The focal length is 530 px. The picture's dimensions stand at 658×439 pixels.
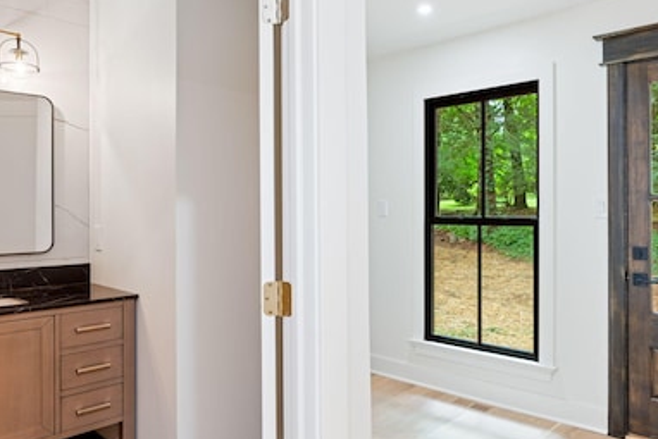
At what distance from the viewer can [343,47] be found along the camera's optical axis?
1.35 metres

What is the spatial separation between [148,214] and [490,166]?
225 cm

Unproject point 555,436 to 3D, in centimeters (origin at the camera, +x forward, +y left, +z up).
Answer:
(290, -129, -123)

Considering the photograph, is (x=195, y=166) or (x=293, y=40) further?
(x=195, y=166)

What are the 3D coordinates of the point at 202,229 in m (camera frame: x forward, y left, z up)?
(2.30, 0.53, -0.04)

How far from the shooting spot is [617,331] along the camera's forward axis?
9.31 ft

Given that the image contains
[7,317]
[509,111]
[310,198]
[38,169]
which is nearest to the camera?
[310,198]

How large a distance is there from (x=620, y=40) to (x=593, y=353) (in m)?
1.79

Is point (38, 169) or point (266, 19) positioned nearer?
point (266, 19)

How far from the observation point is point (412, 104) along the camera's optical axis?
3.86 meters

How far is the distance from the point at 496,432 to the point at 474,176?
167cm

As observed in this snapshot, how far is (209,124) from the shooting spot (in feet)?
7.60

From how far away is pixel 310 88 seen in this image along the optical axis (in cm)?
129

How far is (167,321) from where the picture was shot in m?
2.27

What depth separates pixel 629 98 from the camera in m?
2.78

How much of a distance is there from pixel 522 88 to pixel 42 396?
3.07 metres

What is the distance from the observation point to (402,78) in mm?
3939

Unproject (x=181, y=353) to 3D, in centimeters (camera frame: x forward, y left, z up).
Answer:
(224, 60, -55)

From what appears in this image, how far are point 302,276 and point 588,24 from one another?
8.53 ft

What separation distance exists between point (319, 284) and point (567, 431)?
2.42 m

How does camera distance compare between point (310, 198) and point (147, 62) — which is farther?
point (147, 62)

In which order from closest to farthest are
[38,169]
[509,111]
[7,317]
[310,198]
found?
[310,198], [7,317], [38,169], [509,111]

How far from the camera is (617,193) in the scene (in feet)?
9.23
